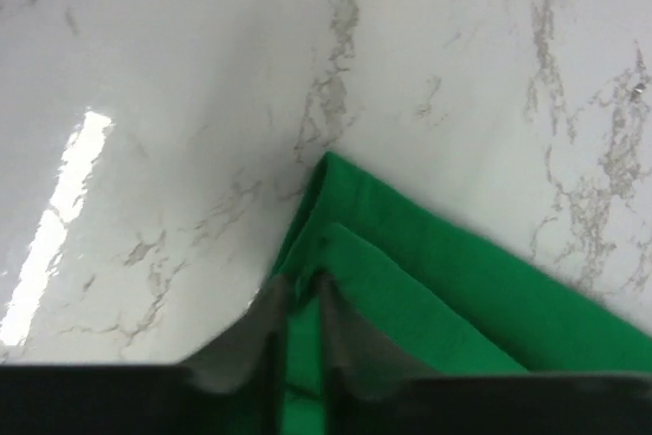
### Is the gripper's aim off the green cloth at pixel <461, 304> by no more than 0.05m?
no

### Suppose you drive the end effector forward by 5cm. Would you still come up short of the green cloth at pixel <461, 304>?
no

